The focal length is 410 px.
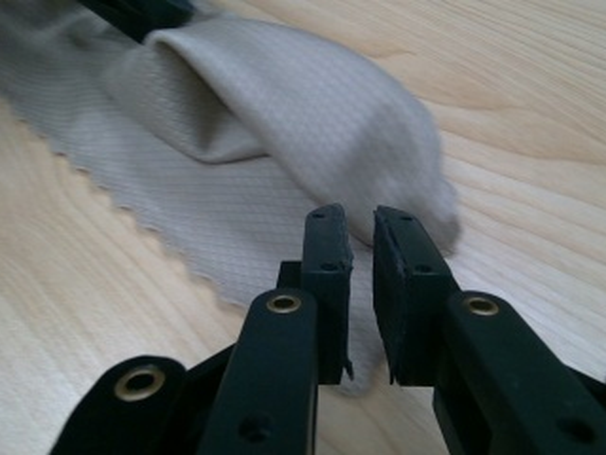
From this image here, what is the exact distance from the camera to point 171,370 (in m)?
0.061

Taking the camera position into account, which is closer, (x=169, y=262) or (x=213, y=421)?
(x=213, y=421)

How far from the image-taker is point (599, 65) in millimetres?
165

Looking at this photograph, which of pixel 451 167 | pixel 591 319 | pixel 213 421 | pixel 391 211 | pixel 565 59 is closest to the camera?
pixel 213 421

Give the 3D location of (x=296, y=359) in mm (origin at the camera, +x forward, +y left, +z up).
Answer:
(59, 1, -19)

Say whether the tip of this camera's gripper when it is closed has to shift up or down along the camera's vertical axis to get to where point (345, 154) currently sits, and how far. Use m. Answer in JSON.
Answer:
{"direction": "up", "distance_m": 0.026}

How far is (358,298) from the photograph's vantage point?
0.405 ft

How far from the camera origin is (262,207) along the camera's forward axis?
142mm

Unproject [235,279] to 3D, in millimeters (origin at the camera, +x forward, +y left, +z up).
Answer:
(133, 21, -17)

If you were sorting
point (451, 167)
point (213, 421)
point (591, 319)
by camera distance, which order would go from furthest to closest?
point (451, 167), point (591, 319), point (213, 421)

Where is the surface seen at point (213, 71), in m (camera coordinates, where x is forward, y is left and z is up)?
(0.120, 0.026, 0.045)

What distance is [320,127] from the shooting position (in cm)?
10.2

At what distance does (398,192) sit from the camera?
102 mm

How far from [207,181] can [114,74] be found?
0.060 meters

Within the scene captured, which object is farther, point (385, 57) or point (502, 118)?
point (385, 57)

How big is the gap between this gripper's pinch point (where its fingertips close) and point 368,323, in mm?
20

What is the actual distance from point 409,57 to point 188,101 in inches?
3.79

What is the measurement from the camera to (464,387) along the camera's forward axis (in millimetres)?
66

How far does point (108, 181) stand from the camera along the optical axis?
15.6cm

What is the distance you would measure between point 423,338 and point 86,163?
143 millimetres

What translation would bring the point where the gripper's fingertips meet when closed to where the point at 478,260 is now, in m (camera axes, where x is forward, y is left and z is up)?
(0.017, -0.041, -0.002)

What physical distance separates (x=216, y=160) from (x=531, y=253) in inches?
4.41

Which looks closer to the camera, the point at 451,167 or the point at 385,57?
the point at 451,167

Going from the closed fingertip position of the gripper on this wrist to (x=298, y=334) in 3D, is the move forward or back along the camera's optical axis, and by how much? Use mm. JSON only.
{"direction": "back", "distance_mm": 48}

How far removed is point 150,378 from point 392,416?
73mm

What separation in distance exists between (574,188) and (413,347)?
0.103 m

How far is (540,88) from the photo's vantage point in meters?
0.161
